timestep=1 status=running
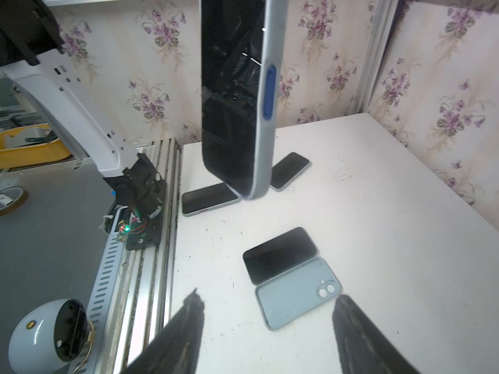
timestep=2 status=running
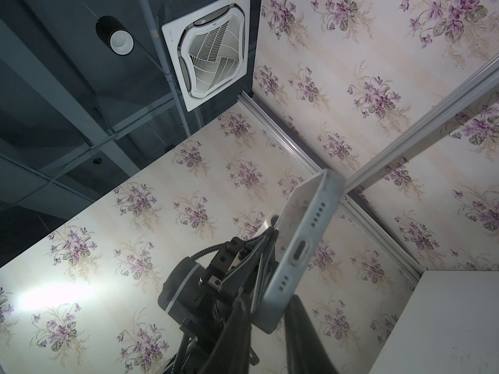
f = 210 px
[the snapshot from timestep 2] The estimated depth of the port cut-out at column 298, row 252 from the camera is 0.088 meters.
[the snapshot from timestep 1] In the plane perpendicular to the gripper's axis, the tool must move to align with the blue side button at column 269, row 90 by 0.003 meters right and 0.080 meters up.
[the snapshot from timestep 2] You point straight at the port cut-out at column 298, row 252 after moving 0.014 meters right and 0.024 meters up.
